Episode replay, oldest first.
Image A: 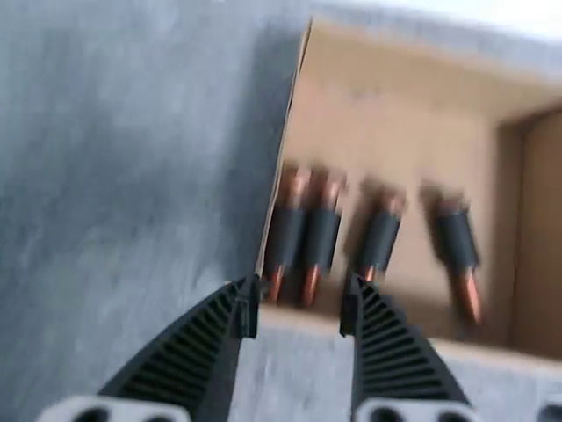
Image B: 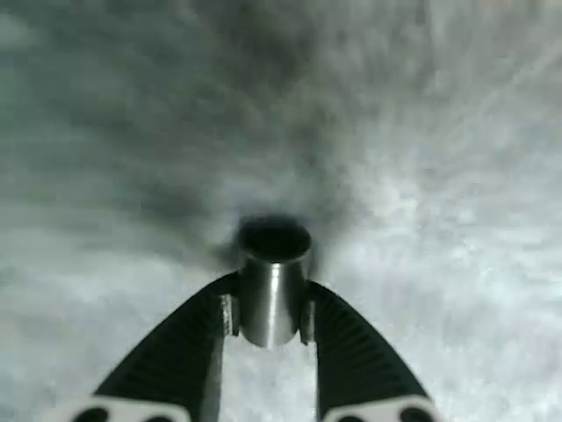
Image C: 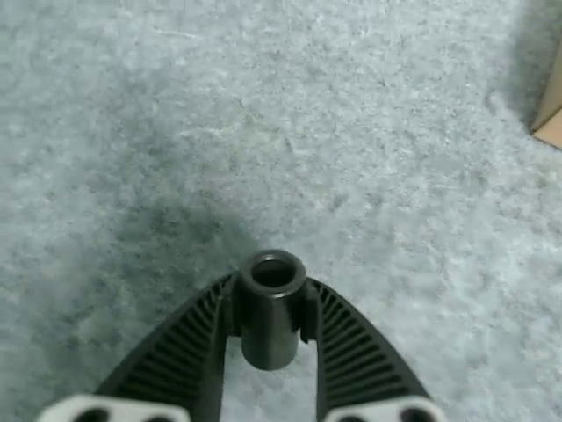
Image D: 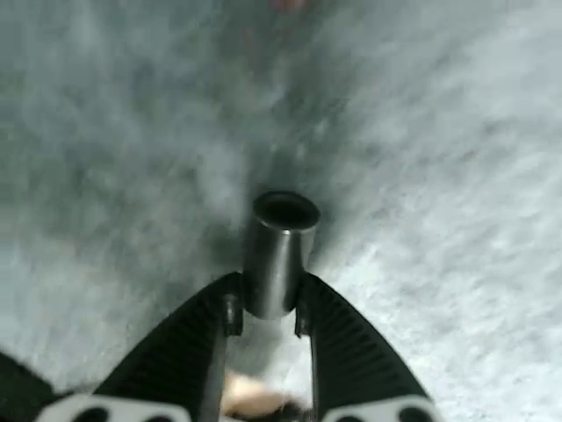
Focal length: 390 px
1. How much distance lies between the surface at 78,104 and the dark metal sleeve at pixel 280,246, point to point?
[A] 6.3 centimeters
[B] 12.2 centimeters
A
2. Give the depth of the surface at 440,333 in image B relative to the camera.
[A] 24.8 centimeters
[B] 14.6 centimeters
B
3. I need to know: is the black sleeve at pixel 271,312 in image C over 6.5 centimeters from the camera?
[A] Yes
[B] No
A
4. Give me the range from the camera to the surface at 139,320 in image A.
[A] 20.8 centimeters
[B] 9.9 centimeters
A
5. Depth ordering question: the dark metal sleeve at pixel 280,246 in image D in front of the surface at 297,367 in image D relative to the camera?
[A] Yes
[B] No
A
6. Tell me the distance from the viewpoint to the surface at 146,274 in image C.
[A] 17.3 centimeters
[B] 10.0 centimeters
A
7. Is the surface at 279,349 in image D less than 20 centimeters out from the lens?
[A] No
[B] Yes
B
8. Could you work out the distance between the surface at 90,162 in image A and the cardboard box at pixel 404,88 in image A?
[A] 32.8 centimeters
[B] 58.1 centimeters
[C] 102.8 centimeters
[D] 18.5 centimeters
D
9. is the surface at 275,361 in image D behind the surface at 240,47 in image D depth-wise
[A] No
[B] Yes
B
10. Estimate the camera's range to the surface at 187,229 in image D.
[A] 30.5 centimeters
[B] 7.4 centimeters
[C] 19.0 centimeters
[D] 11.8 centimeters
D
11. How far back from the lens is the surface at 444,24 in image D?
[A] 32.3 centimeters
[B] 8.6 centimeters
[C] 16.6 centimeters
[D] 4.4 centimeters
B
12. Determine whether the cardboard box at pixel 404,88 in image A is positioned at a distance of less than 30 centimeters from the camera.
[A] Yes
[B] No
A
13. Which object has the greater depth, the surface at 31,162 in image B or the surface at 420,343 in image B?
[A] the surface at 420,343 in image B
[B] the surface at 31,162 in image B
A
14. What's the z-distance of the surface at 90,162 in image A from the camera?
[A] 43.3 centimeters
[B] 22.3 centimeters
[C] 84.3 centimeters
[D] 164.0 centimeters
B
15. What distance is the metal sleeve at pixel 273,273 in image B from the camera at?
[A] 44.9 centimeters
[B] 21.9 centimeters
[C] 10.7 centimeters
C
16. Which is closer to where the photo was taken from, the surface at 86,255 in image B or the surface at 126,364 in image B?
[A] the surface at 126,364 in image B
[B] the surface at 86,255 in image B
A
